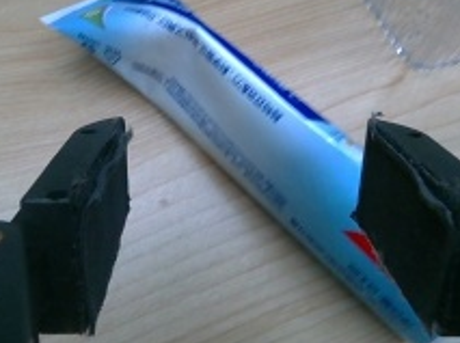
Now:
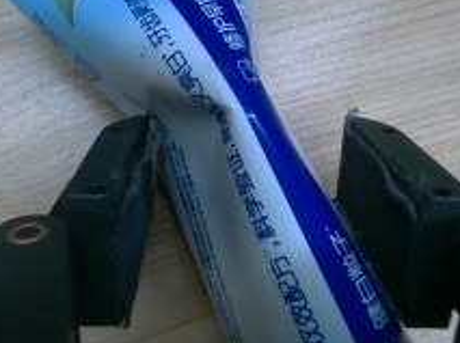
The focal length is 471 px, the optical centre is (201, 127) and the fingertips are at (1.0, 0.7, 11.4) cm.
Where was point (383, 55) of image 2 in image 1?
[287, 38]
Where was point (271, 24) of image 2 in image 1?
[223, 28]
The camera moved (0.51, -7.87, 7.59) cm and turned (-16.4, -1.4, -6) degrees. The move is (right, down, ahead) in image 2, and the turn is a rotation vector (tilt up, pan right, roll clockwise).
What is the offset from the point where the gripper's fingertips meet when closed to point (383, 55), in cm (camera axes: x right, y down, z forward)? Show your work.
Same point in image 1: (287, 38)
Lens distortion: small
With the camera's turn undone = (287, 38) rotated by (16.4, 1.4, 6) degrees = (326, -103)
Parallax in y = -103 - 55 = -158 px
Pixels from centre = -103 - 127 = -230 px
Depth = (focal length × move down - pixels from centre × move ahead) / parallax = (471 × (-7.87) - (-230) × 7.59) / (-158) = (-3706.77 - (-1745.7)) / (-158) = -1961.07 / (-158) = 12.4 cm
Right of the camera = (x - centre x) × depth / focal length = (383 - 201) × 12.4 / 471 = 4.8 cm
Down from the camera = (y - centre y) × depth / focal length = (55 - 127) × 12.4 / 471 = -1.9 cm
Offset = (right, down, depth) - fingertips = (4.8, -1.9, 12.4) - (1.0, 0.7, 11.4) = (3.8, -2.6, 1.0) cm
Would the fingertips close on that exact spot? no
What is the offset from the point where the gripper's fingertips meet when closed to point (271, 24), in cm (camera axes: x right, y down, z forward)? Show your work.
Same point in image 1: (223, 28)
Lens distortion: small
With the camera's turn undone = (223, 28) rotated by (16.4, 1.4, 6) degrees = (257, -122)
Parallax in y = -122 - 24 = -146 px
Pixels from centre = -122 - 127 = -249 px
Depth = (focal length × move down - pixels from centre × move ahead) / parallax = (471 × (-7.87) - (-249) × 7.59) / (-146) = (-3706.77 - (-1889.91)) / (-146) = -1816.86 / (-146) = 12.4 cm
Right of the camera = (x - centre x) × depth / focal length = (271 - 201) × 12.4 / 471 = 1.8 cm
Down from the camera = (y - centre y) × depth / focal length = (24 - 127) × 12.4 / 471 = -2.7 cm
Offset = (right, down, depth) - fingertips = (1.8, -2.7, 12.4) - (1.0, 0.7, 11.4) = (0.8, -3.4, 1.0) cm
Would the fingertips close on that exact spot? no
